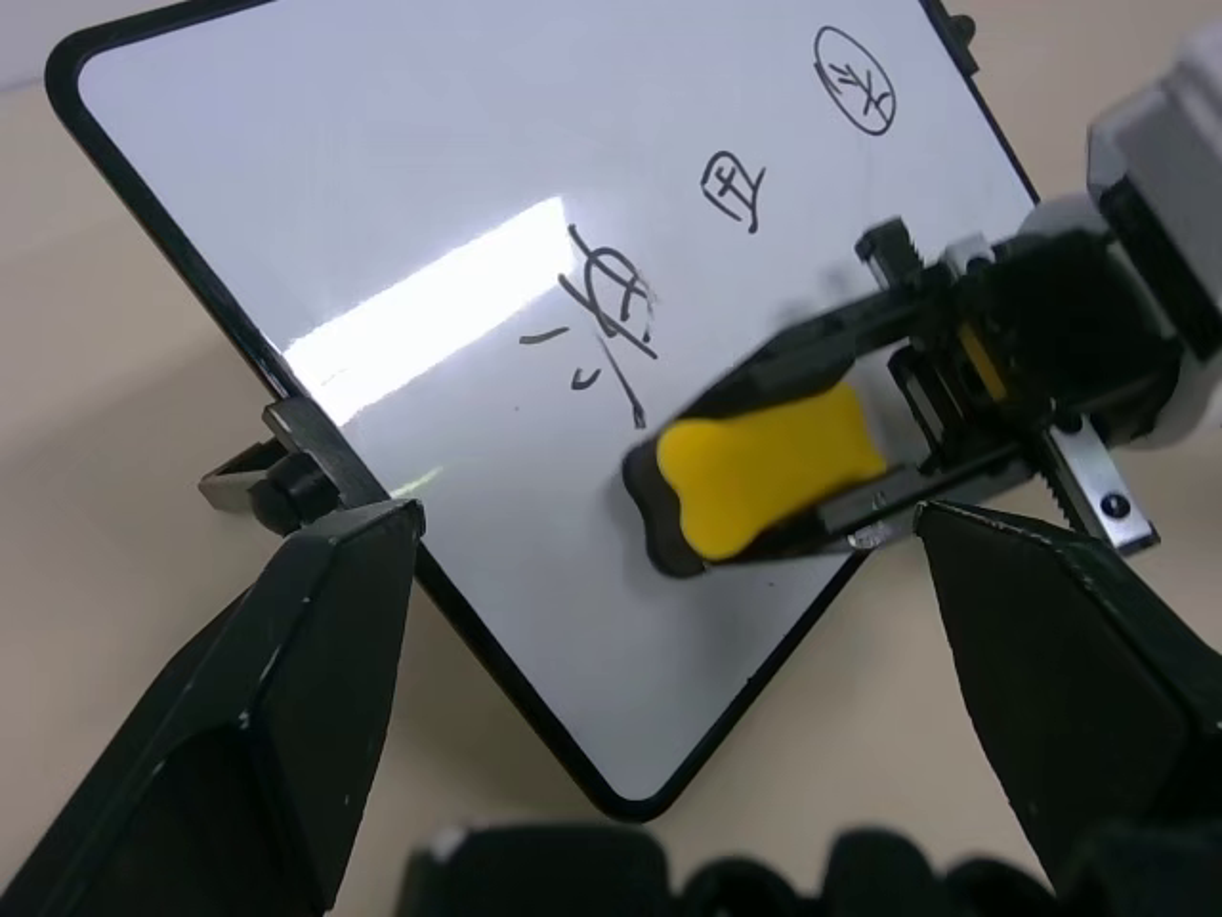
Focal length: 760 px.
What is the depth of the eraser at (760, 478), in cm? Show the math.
Real size ≈ 6.0 cm
Opposite edges: (638, 508), (878, 451)
Size in pixels = √((878 - 638)² + (508 - 451)²) = 247 px
Depth = focal length · real size / size in pixels = 760 · 6.0 / 247 = 18.5 cm
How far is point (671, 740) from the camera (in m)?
0.17
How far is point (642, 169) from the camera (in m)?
0.20
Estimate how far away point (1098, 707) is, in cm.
6.8
